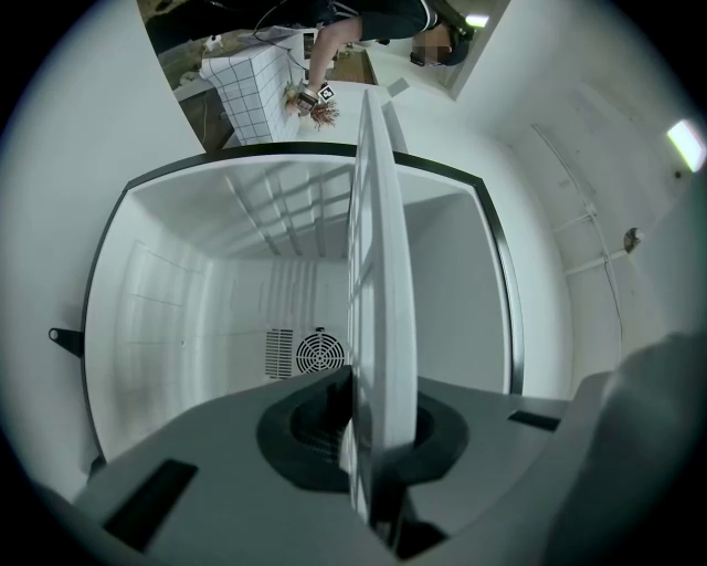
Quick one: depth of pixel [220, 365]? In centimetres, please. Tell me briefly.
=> 25.1 cm from the camera.
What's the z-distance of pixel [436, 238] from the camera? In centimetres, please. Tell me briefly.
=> 19.2 cm, roughly.
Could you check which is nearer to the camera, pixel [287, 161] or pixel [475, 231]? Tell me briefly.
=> It looks like pixel [287, 161] is nearer.
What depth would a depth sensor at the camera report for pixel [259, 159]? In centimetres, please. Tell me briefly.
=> About 11.6 cm from the camera.
